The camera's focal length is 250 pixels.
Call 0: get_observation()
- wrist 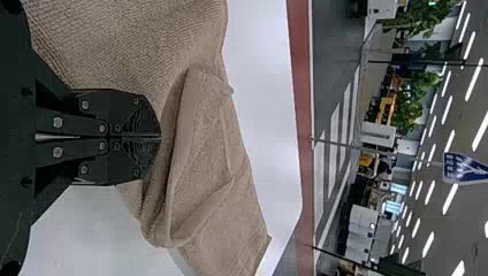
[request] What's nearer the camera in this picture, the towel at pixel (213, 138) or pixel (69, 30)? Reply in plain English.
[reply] The nearer one is pixel (69, 30).
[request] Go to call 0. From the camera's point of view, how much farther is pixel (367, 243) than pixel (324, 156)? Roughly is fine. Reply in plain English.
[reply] About 101 inches.
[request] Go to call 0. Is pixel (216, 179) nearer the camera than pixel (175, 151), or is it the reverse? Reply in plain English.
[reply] Should be pixel (175, 151).
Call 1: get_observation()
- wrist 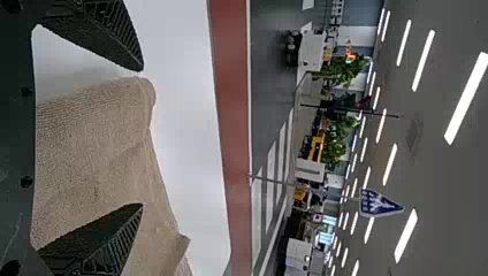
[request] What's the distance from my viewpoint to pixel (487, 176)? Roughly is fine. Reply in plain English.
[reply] Close to 105 inches.
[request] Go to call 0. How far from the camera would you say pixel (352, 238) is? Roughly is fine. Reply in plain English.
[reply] 288 inches from the camera.
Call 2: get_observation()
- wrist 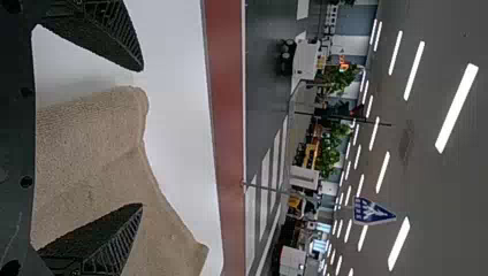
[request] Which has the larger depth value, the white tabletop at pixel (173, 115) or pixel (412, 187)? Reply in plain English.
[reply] Pixel (412, 187) is the farther one.
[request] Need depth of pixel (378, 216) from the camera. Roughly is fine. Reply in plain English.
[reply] 115 inches.
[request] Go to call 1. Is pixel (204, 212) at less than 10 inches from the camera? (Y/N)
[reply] N.
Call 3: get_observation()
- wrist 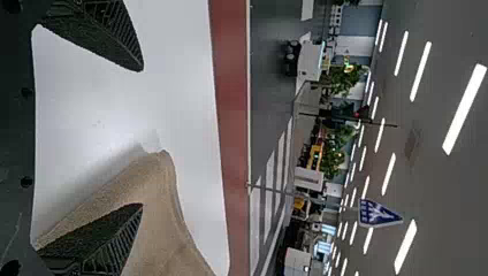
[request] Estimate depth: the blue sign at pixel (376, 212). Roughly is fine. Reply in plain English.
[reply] Somewhere near 118 inches.
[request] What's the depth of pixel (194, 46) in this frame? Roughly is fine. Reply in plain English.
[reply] Somewhere near 17 inches.
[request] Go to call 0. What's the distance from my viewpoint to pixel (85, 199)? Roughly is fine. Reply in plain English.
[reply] That's 8 inches.
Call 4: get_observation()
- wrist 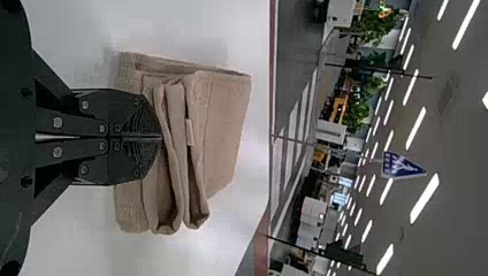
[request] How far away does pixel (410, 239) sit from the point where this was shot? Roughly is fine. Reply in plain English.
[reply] Pixel (410, 239) sits about 184 inches away.
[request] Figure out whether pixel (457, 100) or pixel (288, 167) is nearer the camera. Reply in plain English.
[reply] Pixel (457, 100), by the look of it.
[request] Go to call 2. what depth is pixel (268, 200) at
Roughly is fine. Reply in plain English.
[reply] Its depth is about 225 inches.
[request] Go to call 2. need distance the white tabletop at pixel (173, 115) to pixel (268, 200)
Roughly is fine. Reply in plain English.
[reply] Approximately 218 inches.
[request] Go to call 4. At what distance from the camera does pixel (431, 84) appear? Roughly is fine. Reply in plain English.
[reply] Looks like 229 inches.
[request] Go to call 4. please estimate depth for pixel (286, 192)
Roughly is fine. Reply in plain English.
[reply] The camera is 237 inches from pixel (286, 192).
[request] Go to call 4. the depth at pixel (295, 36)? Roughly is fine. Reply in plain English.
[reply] It's about 154 inches away.
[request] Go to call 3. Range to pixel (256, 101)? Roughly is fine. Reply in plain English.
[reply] Depth: 143 inches.
